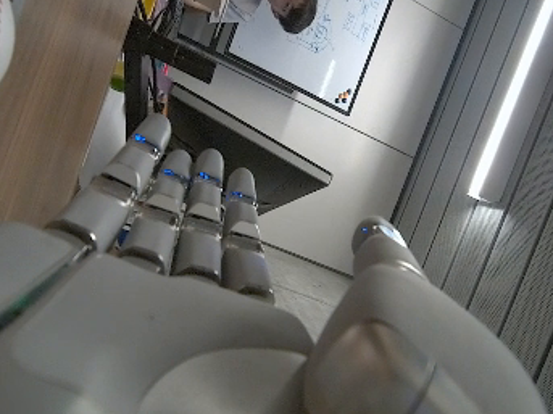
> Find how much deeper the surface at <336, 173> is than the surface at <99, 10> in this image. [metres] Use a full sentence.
How much farther the surface at <336, 173> is than the surface at <99, 10> from the camera: 1.99 meters.
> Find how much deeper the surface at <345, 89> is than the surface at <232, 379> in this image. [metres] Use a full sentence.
How much farther the surface at <345, 89> is than the surface at <232, 379> from the camera: 2.00 meters.
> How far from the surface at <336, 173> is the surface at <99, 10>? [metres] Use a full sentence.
The distance separating the surface at <99, 10> and the surface at <336, 173> is roughly 2.07 meters.
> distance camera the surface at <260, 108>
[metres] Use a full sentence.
The photo places the surface at <260, 108> at a depth of 2.16 meters.
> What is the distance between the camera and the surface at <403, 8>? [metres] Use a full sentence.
The camera is separated from the surface at <403, 8> by 2.25 meters.
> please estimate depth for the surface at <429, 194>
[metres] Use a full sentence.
From the viewpoint of this photo, the surface at <429, 194> is 2.24 meters away.
